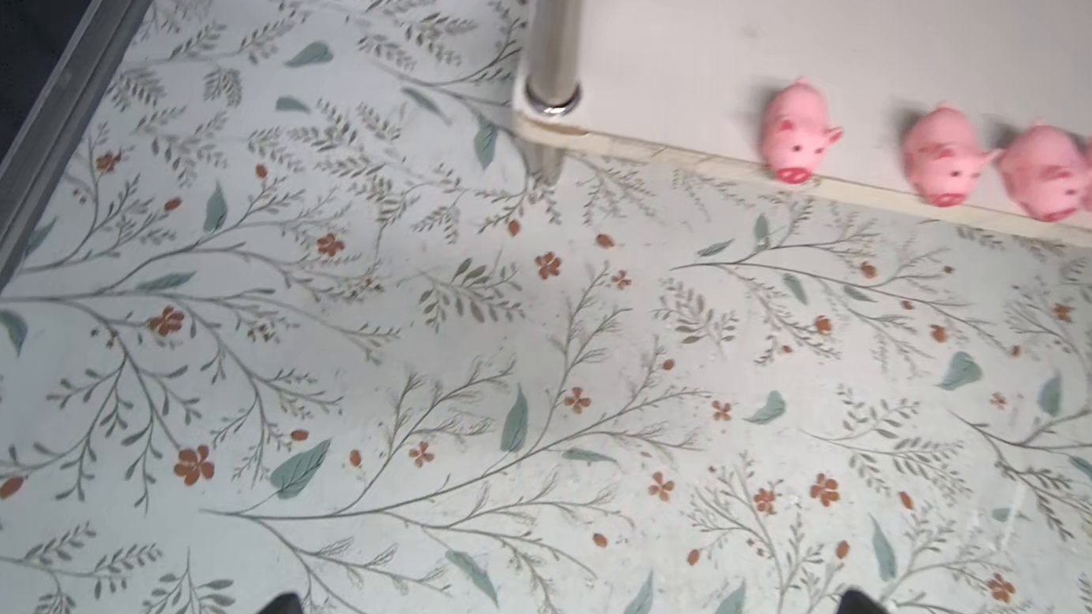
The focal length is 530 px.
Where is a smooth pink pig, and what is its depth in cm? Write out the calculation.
Position in the image: (942, 151)
Opposite edges: (919, 121), (968, 195)
Size in the image = sqrt((968 - 919)^2 + (195 - 121)^2) = 89 px
Actual size: about 4.4 cm
Distance from the camera = focal length * actual size / size in the image = 530 * 4.4 / 89 = 26.2 cm
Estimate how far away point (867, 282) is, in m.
0.344
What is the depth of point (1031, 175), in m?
0.283
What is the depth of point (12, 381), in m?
0.266
